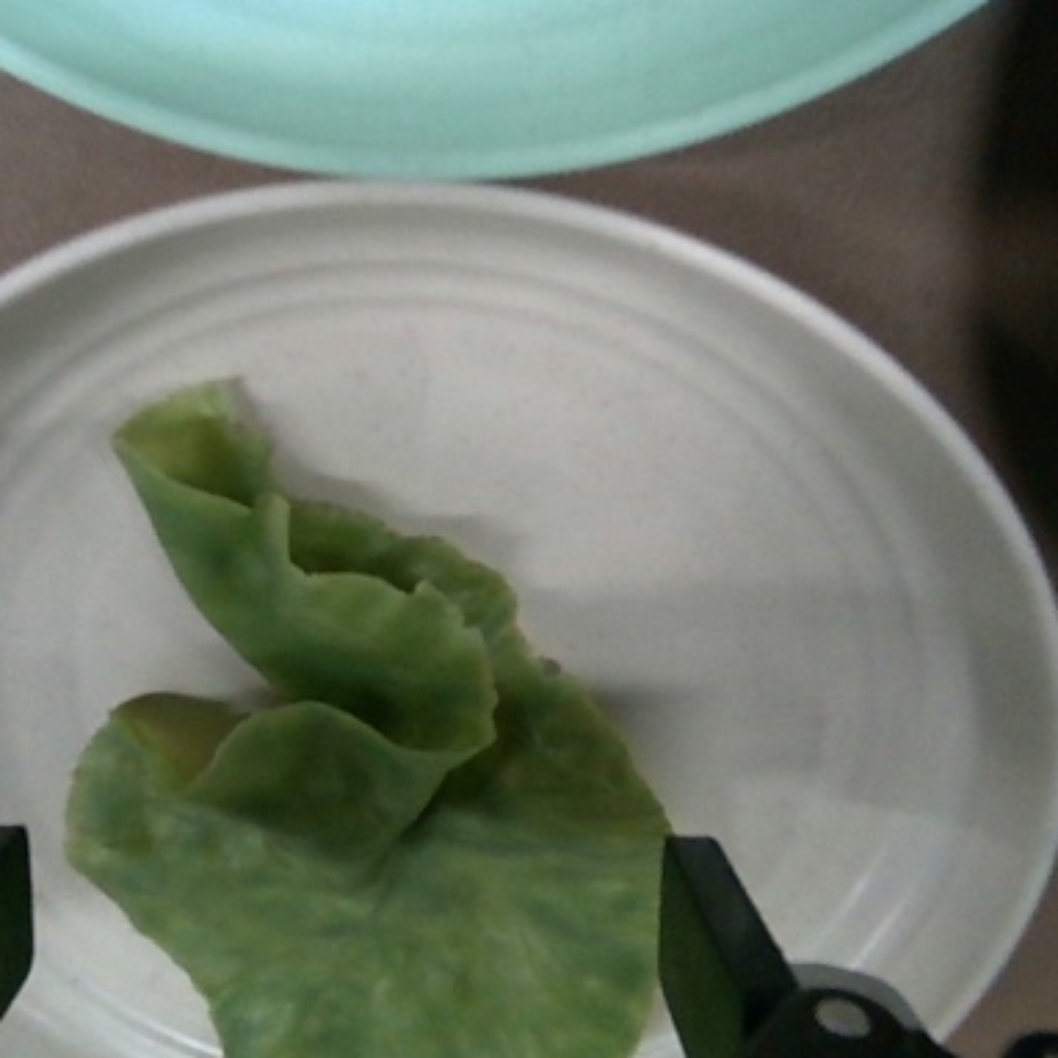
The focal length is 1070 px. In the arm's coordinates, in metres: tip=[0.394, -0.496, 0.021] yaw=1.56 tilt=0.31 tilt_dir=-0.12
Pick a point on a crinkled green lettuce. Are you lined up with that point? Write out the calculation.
Crinkled green lettuce: pixel (396, 868)
Spot straight below the gripper: (354, 831)
Offset right in the picture ≈ 0.006 m
Offset up in the picture ≈ -0.012 m
Picture right, in the arm's axes = (cos(yaw), sin(yaw)) = (cos(1.56), sin(1.56)) = (0.011, 1.000)
Picture up, in the arm's axes = (-sin(yaw), cos(yaw)) = (-1.000, 0.011)
Move = offset right × picture right + offset up × picture up = 0.006 × (0.011, 1.000) + (-0.012) × (-1.000, 0.011) = (0.012, 0.006) m
Goal = tip + move = (0.394, -0.496) + (0.012, 0.006) = (0.406, -0.490) m
Distance to move = √(0.012² + 0.006²) = 0.013 m
Lined up (within 0.02 m)? 0.013 < 0.02, so yes
